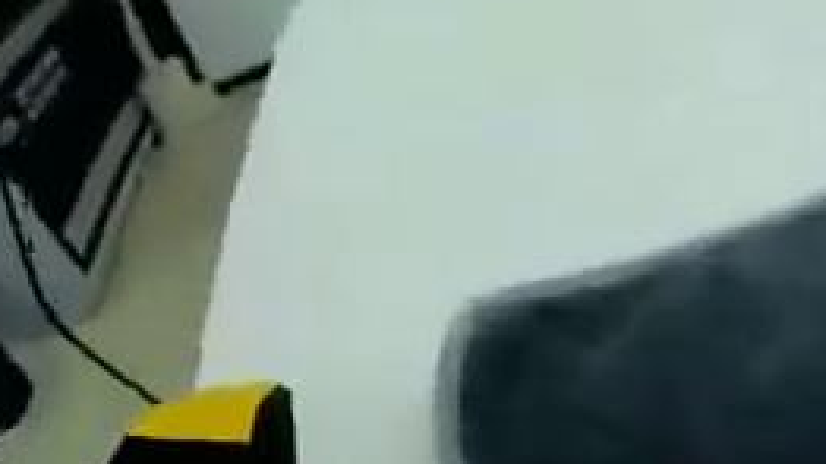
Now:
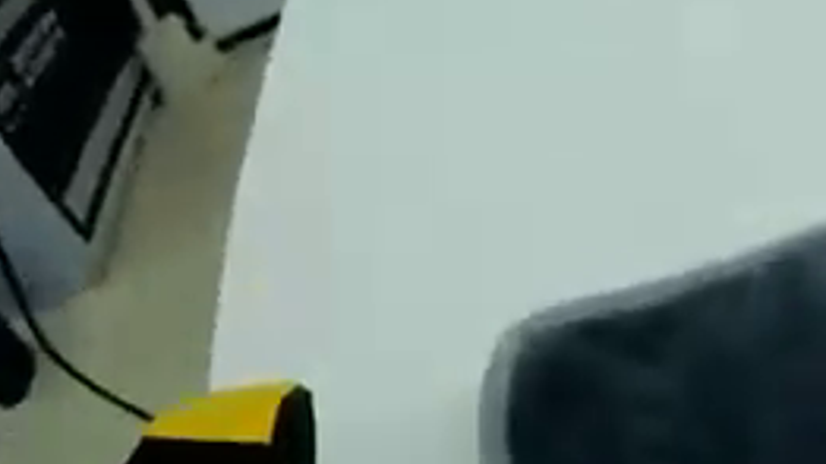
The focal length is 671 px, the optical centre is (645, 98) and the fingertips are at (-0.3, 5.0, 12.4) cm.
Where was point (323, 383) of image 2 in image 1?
[299, 383]
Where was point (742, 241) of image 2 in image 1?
[689, 229]
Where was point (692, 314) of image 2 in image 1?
[640, 295]
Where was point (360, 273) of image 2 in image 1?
[344, 273]
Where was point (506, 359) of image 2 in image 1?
[460, 338]
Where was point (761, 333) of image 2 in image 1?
[703, 310]
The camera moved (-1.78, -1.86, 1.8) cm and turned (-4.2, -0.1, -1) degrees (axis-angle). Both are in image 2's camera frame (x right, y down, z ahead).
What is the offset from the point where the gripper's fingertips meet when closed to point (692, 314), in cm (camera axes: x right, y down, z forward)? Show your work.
Match in image 1: (640, 295)
Lens distortion: small
With the camera's turn undone = (640, 295) rotated by (4.2, 0.1, 1) degrees = (638, 243)
Parallax in y = 243 - 314 = -71 px
Pixels from centre = 243 - 98 = 145 px
Depth = (focal length * move down - pixels from centre * move ahead) / parallax = (671 * (-1.86) - 145 * 1.8) / (-71) = (-1248.06 - 261) / (-71) = -1509.06 / (-71) = 21.3 cm
Right of the camera ≈ 1.5 cm
Down from the camera ≈ 7.1 cm
From the fingertips = (right, down, depth) - fingertips = (1.5, 7.1, 21.3) - (-0.3, 5.0, 12.4) = (1.8, 2.1, 8.9) cm
Would the fingertips close on that exact spot? no
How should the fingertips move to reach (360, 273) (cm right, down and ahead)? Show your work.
Match in image 1: (344, 273)
Lens distortion: large, but it has little effect on this depth
With the camera's turn undone = (344, 273) rotated by (4.2, 0.1, 1) degrees = (348, 216)
Parallax in y = 216 - 273 = -57 px
Pixels from centre = 216 - 98 = 118 px
Depth = (focal length * move down - pixels from centre * move ahead) / parallax = (671 * (-1.86) - 118 * 1.8) / (-57) = (-1248.06 - 212.4) / (-57) = -1460.46 / (-57) = 25.6 cm
Right of the camera ≈ -11.9 cm
Down from the camera ≈ 7.3 cm
From the fingertips = (right, down, depth) - fingertips = (-11.9, 7.3, 25.6) - (-0.3, 5.0, 12.4) = (-11.6, 2.3, 13.2) cm
Would the fingertips close on that exact spot? no
